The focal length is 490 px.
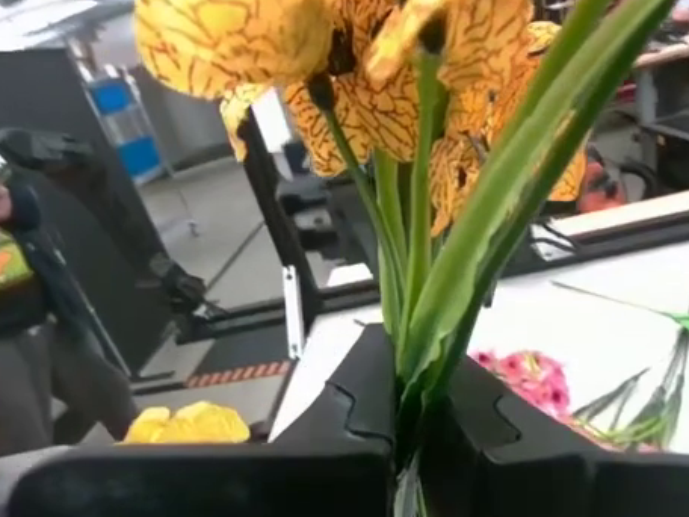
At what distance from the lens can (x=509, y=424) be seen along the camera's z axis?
62 millimetres

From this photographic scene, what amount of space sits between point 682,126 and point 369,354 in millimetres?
2686

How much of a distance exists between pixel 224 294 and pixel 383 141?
131.49 inches

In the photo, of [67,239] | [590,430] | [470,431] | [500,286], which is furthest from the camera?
[67,239]

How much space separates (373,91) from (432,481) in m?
0.068

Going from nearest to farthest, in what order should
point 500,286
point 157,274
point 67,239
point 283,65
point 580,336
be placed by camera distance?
1. point 283,65
2. point 580,336
3. point 500,286
4. point 157,274
5. point 67,239

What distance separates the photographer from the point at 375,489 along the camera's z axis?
3.5cm

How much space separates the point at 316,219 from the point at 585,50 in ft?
0.863

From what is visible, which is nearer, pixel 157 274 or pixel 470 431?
pixel 470 431

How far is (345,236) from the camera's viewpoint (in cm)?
31.3

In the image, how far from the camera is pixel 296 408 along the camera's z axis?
0.641 m

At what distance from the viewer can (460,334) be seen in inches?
3.12

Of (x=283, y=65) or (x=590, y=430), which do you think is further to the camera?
(x=590, y=430)

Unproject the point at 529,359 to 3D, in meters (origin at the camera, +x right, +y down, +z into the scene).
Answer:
(0.199, 0.108, 0.515)

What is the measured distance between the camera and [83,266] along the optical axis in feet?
8.229

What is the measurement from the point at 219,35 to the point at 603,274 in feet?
2.433

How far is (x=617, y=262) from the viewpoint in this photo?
0.717 m

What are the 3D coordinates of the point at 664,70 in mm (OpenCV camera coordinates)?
(1982, -1167, 2925)

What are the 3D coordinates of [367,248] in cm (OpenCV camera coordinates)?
(1.4, -0.6, 28.5)

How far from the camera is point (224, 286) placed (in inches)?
135.88

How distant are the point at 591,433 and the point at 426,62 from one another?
1.580 ft

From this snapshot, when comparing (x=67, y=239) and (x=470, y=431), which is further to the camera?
(x=67, y=239)

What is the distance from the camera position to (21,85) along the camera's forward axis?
2.371 metres
